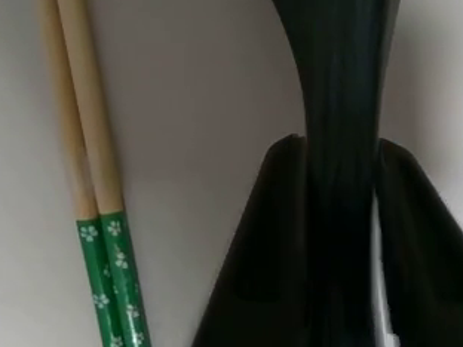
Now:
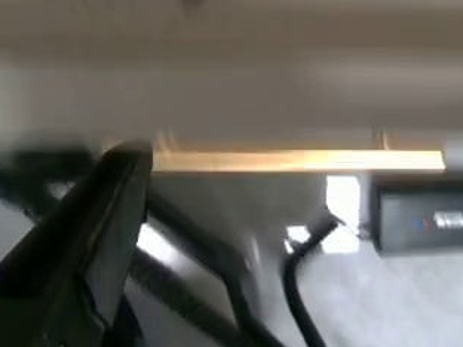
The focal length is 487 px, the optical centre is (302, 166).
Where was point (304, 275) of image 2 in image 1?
out of view
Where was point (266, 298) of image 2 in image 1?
out of view
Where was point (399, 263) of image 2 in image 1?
out of view
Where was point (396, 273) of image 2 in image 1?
out of view
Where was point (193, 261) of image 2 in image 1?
out of view
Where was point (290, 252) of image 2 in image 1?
out of view
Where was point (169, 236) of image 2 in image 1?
out of view
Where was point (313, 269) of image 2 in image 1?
out of view
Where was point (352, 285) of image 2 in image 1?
out of view
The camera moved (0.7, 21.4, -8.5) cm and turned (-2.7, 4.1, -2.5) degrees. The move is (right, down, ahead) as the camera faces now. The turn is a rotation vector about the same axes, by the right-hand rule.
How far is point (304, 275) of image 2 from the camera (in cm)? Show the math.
In image 1: out of view, so can't triangulate
Depth by eye ≈ 73.8 cm
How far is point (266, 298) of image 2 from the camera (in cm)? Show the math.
In image 1: out of view, so can't triangulate
Depth by eye ≈ 74.8 cm
